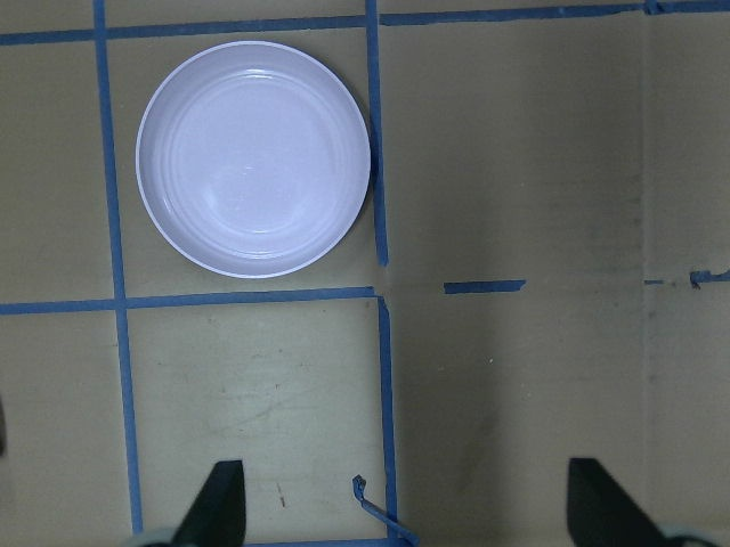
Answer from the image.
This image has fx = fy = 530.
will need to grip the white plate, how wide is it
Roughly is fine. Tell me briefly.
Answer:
I'd put it at 20 cm.
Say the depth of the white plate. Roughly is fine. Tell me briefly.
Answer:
Roughly 47 cm.
